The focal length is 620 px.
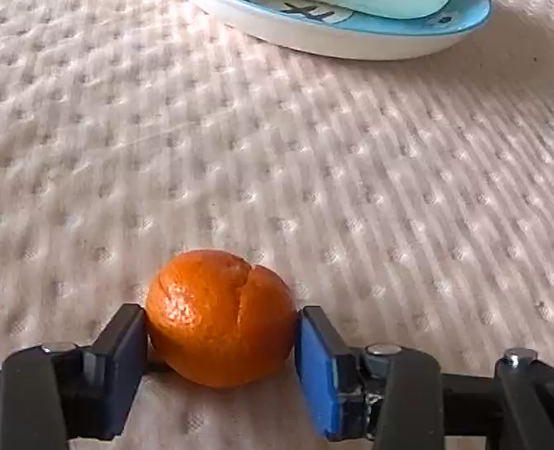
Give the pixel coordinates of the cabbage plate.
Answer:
(330, 26)

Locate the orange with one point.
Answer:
[221,330]

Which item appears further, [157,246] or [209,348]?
[157,246]

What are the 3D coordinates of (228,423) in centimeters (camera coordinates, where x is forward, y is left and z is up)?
(16.0, 1.2, -5.4)

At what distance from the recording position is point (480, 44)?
14.76 inches

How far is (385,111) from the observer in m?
0.292

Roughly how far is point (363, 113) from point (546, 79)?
0.150 metres

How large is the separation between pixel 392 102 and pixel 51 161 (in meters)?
0.165

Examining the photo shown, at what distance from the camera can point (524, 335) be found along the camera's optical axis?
0.200 meters

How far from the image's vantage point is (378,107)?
292 millimetres

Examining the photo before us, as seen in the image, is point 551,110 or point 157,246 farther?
point 551,110

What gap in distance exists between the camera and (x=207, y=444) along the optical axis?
155 mm

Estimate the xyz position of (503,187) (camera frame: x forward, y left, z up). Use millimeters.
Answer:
(262, -101, 15)

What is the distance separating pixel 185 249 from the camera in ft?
0.669

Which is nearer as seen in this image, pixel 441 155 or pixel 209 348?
pixel 209 348

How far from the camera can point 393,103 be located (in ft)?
0.970

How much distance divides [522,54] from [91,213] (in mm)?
303

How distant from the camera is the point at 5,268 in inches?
7.17

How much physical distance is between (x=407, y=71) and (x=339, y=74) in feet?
0.142
